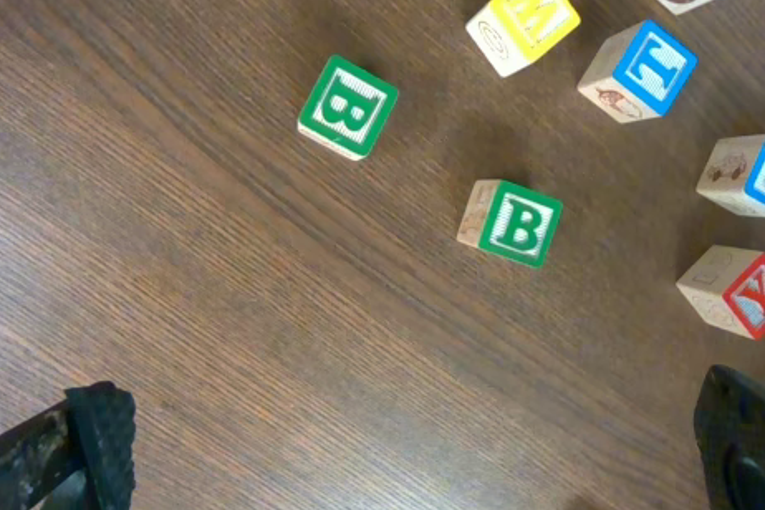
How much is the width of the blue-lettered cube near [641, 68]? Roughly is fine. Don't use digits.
Four centimetres

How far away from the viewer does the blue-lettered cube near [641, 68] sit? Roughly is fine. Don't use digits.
Twenty-three centimetres

